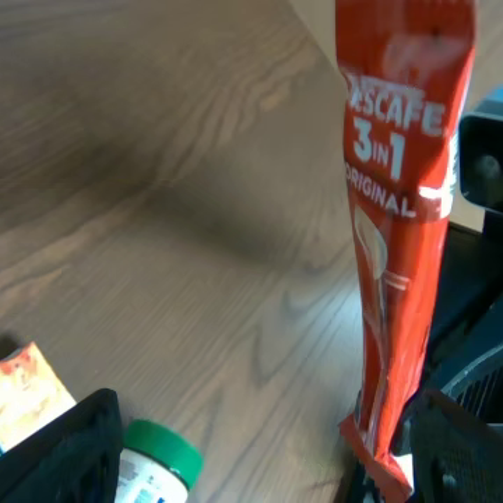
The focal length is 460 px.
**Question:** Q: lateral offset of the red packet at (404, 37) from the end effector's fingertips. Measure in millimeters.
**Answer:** Centering the tool tip on the red packet at (404, 37) calls for a sideways translation of 25 mm right.

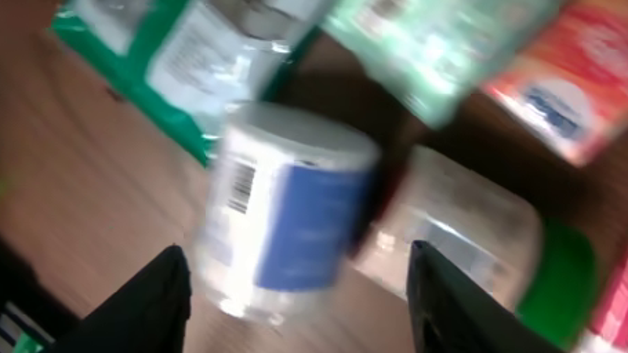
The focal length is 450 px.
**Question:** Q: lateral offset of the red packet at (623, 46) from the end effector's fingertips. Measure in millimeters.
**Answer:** Centering the tool tip on the red packet at (623, 46) calls for a sideways translation of 132 mm right.

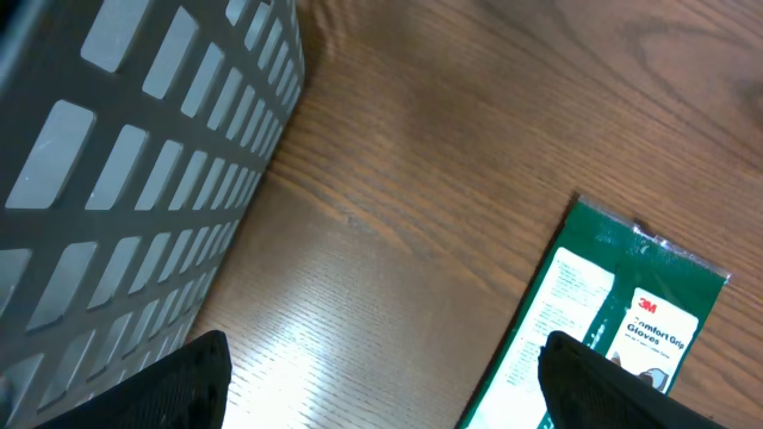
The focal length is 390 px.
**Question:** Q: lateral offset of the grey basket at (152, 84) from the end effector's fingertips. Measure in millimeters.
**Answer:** Centering the tool tip on the grey basket at (152, 84) calls for a sideways translation of 66 mm left.

